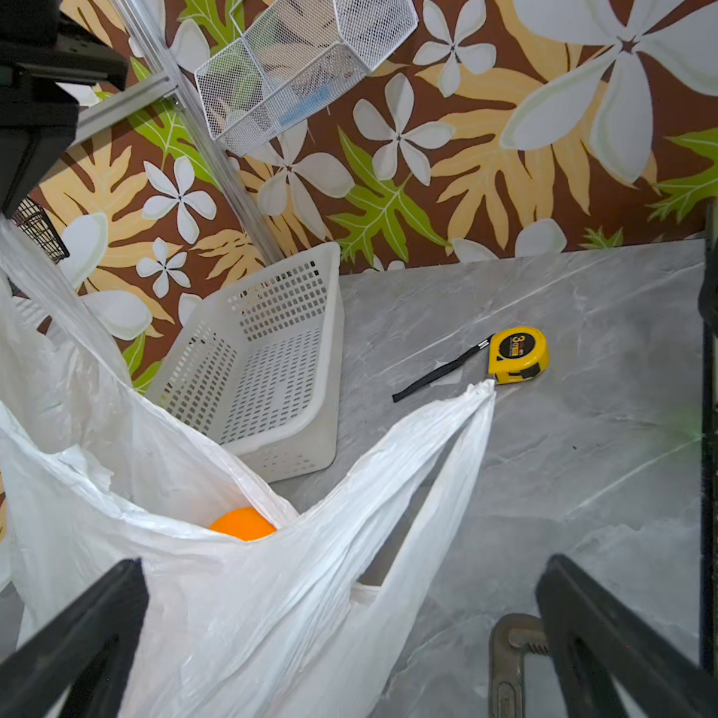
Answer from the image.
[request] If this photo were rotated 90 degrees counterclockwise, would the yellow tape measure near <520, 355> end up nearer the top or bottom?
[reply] top
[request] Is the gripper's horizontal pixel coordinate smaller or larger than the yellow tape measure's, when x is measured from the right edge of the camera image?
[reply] larger
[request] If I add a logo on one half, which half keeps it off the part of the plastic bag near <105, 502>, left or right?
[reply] right
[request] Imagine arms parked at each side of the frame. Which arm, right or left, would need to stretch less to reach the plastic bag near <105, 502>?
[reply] left
